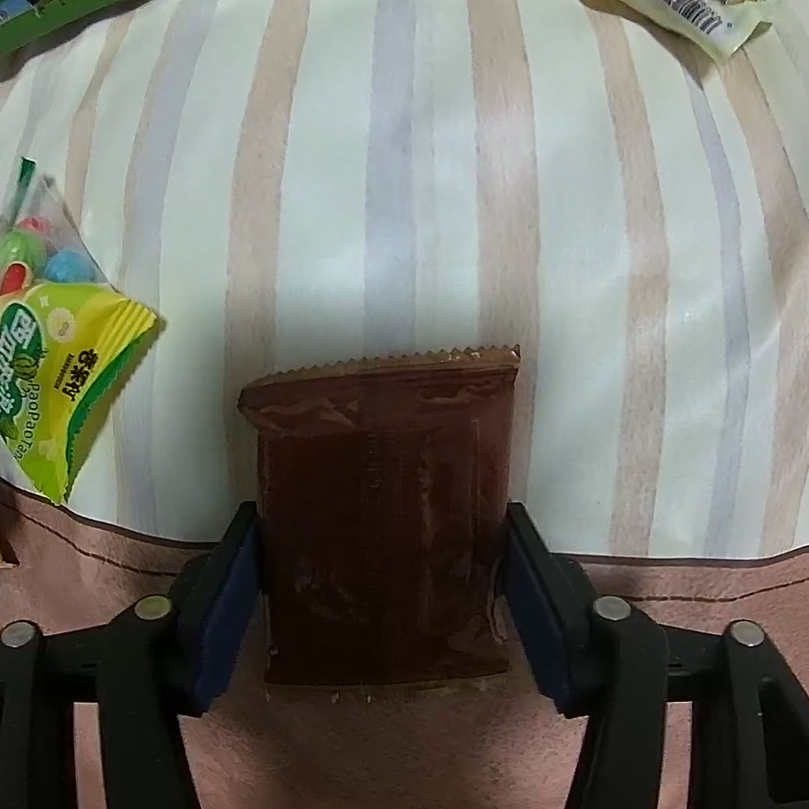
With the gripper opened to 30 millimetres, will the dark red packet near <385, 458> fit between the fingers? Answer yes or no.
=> no
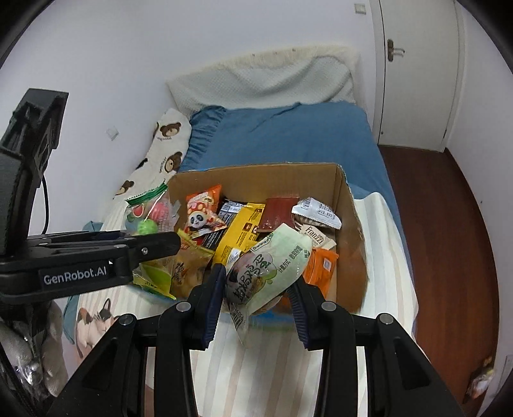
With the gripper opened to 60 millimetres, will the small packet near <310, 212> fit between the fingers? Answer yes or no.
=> yes
